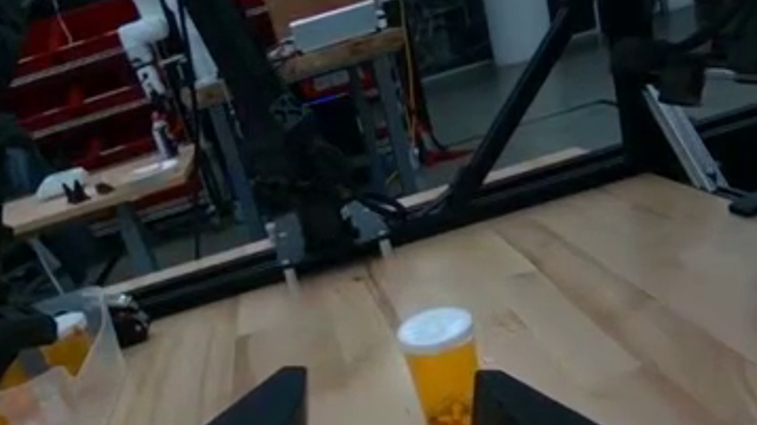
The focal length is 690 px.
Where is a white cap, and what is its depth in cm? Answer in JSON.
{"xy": [436, 330], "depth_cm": 40.0}
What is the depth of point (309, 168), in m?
0.712
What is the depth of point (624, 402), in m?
0.403
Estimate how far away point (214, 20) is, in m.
0.641
